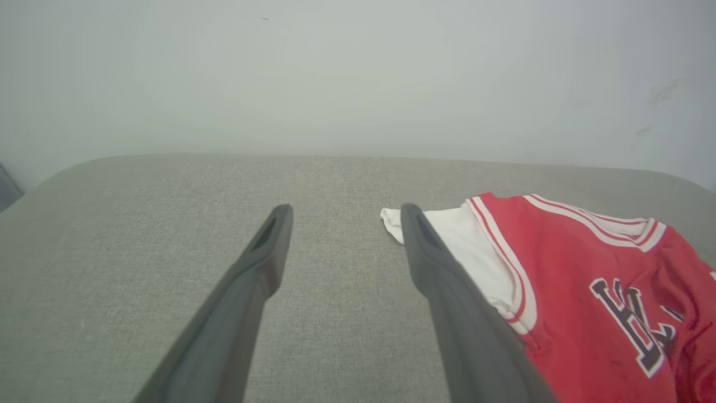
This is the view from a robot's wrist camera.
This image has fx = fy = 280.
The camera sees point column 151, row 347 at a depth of 0.184 m.
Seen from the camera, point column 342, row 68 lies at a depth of 0.487 m.
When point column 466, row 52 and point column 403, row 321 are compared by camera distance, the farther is point column 466, row 52.
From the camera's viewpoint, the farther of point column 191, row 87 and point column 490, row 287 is point column 191, row 87.
